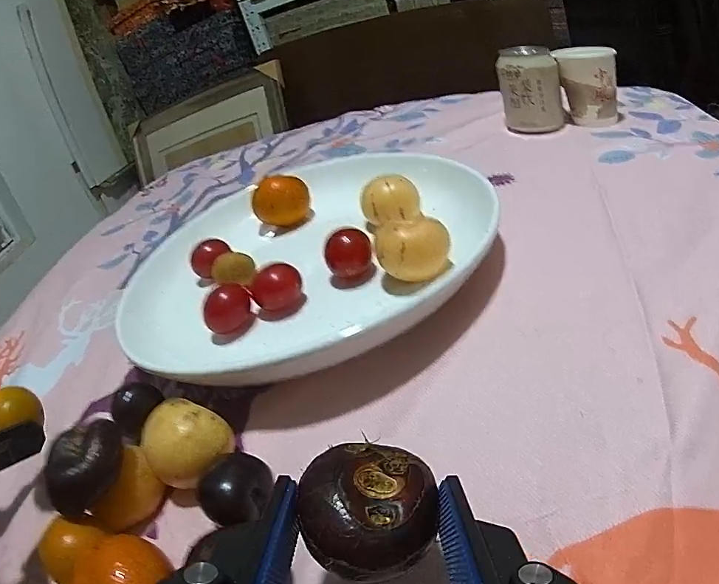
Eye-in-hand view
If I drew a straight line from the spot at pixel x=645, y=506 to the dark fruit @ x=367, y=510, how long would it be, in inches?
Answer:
3.9in
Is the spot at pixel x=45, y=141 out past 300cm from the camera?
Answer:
No
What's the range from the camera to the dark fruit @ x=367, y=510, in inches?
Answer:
3.9in
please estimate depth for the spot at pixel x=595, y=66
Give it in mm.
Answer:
384mm
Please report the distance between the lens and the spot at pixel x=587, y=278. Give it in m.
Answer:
0.228m
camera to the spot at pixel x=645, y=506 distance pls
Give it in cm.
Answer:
12.0cm
